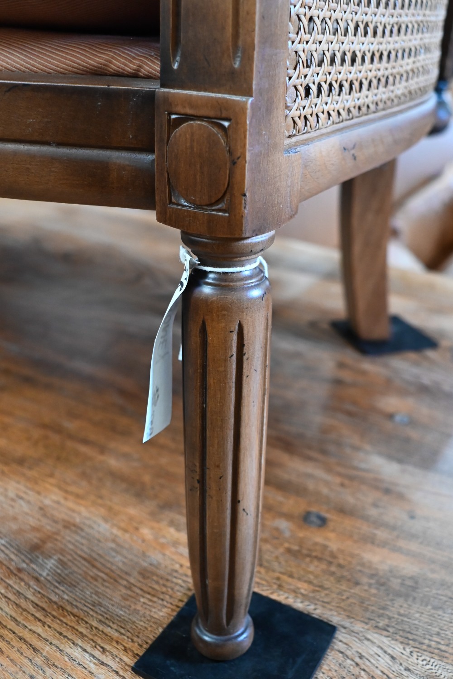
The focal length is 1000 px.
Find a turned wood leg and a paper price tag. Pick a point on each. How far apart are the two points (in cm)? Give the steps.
Turned wood leg: pixel (226, 434), depth ≈ 55.2 cm
Paper price tag: pixel (165, 361), depth ≈ 57.8 cm
Gap in the image plane ≈ 5.3 cm
Depth gap = 57.8 - 55.2 = 2.6 cm
Total distance = √(gap in the image plane² + depth gap²) = √(5.3² + 2.6²) = 5.9 cm
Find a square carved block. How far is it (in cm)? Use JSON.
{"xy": [202, 162], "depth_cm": 49.1}
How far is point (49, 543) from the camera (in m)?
0.732
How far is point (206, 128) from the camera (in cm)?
48.6
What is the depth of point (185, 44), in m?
0.485
